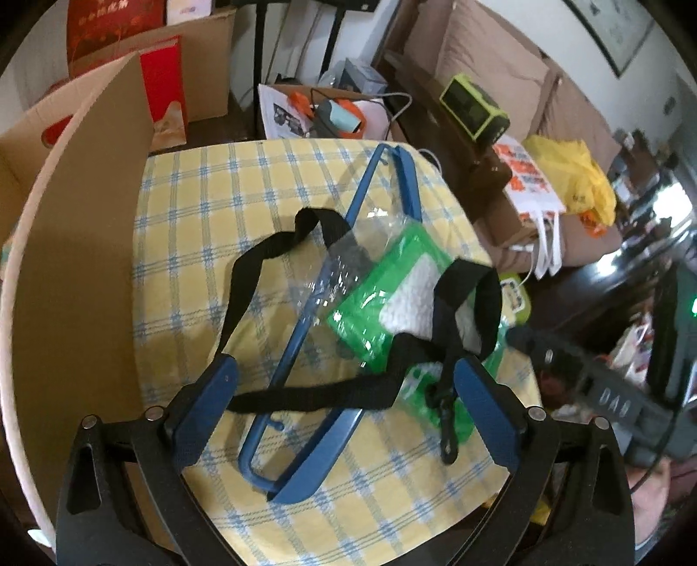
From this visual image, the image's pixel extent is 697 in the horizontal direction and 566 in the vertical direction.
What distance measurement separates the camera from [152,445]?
1.90 inches

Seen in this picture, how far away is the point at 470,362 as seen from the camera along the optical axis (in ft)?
0.311

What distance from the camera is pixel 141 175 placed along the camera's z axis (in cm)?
18.7

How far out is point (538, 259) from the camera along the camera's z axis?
0.505m

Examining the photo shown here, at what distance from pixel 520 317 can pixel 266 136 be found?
786mm

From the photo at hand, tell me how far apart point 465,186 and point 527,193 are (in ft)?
0.712

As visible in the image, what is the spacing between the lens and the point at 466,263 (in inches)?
7.10

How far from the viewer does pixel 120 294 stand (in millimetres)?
134

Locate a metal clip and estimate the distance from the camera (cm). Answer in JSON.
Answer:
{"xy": [447, 431], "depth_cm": 14.8}

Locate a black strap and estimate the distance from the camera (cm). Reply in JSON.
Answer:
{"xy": [244, 279], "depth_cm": 17.0}

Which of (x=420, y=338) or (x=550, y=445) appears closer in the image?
(x=550, y=445)

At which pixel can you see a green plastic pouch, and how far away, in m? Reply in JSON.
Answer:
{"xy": [384, 305], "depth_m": 0.166}

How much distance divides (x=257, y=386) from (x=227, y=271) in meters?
0.085

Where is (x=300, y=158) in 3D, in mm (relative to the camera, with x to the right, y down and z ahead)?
(-47, -124, 250)

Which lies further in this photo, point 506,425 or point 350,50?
point 350,50

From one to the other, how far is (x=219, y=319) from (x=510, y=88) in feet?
3.383

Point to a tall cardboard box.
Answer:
(79,261)

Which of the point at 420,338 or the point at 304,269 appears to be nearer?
the point at 420,338

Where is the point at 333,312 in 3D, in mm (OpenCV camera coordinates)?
(-8, 18, 153)

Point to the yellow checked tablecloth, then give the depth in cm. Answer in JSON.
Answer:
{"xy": [196, 209], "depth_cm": 19.6}

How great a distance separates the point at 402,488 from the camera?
0.473 feet

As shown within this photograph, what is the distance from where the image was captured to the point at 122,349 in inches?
4.79
